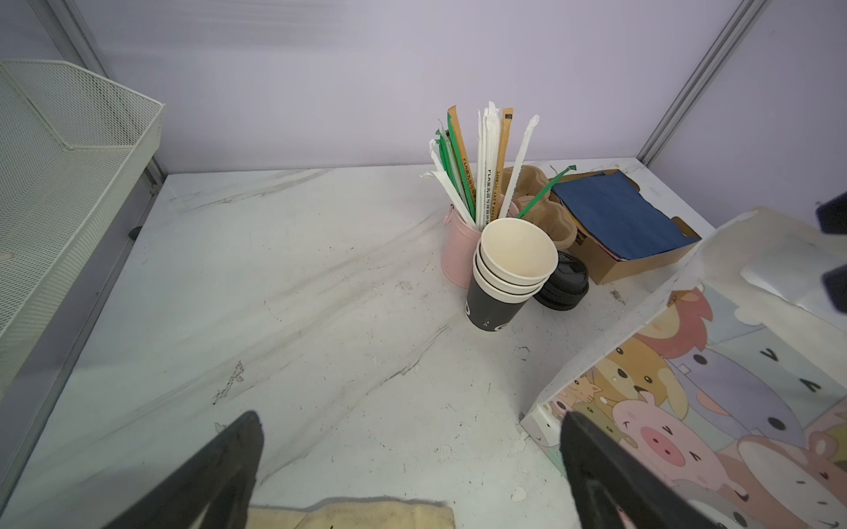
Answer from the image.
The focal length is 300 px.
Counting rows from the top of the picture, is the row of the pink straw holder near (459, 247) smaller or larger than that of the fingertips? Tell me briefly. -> The row number is smaller for the pink straw holder near (459, 247).
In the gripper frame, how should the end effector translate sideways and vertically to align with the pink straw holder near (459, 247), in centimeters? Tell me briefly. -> Move the gripper 6.1 cm right and 8.8 cm down.
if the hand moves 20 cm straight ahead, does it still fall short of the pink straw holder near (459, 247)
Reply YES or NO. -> YES
